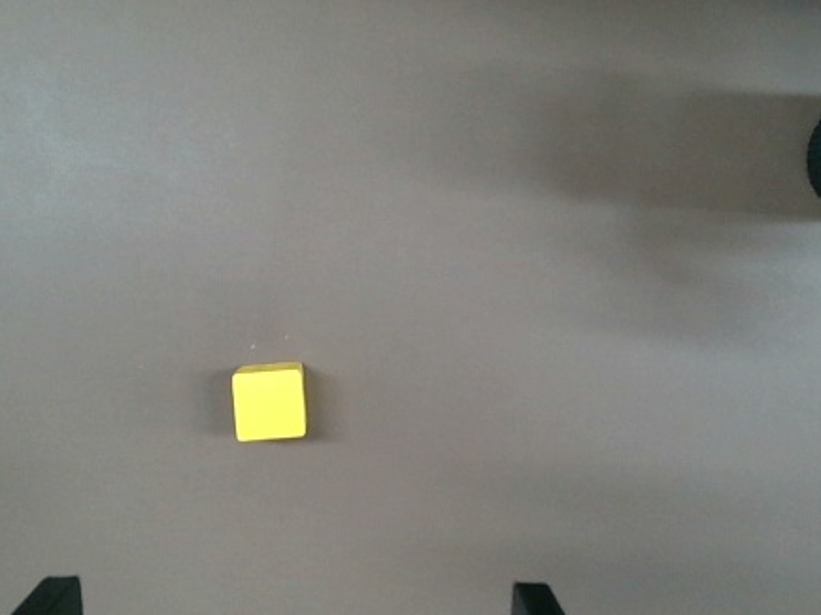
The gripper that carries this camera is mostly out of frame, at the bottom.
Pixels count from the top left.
How far should the end effector advance along its axis to be level with the yellow block at pixel (x=268, y=389) in mm? -> 362 millimetres
Whether the yellow block at pixel (x=268, y=389) is to the gripper's right. Answer yes or no. -> no
